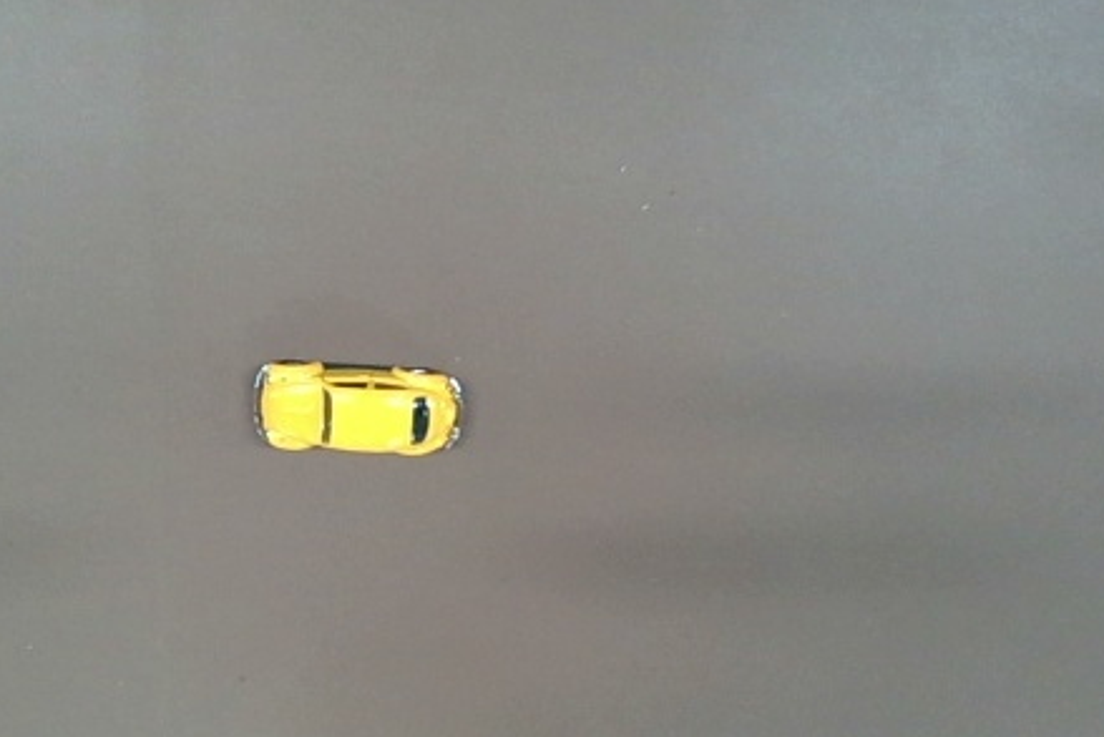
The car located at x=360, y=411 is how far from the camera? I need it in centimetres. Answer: approx. 50.9 centimetres
